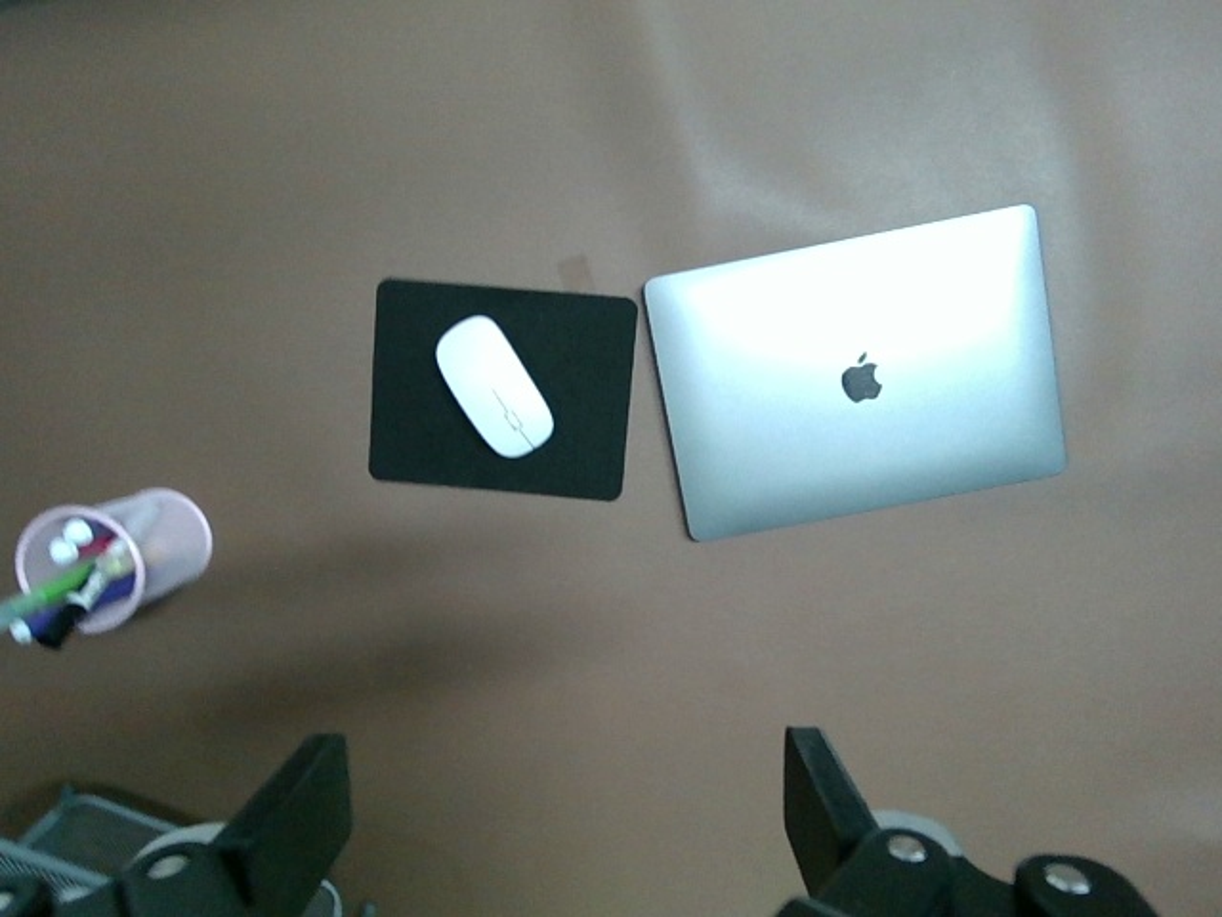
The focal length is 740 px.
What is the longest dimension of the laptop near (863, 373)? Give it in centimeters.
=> Around 30.2 cm, longest side.
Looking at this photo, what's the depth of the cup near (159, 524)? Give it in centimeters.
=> 57.1 cm.
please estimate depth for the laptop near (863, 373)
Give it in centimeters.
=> 57.4 cm or so.
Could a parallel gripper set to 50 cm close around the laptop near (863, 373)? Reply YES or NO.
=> YES
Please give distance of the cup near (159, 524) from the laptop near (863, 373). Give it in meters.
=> Around 0.560 m, point to point.
